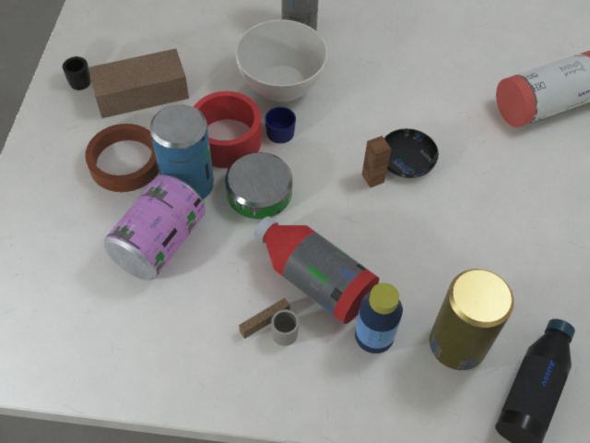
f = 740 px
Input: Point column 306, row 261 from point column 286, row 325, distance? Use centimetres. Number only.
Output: 8
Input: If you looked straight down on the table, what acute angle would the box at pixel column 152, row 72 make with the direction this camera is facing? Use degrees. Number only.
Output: 70
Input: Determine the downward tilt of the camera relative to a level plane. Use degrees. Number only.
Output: 57
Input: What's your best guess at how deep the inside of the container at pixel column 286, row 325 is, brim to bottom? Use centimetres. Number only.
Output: 3
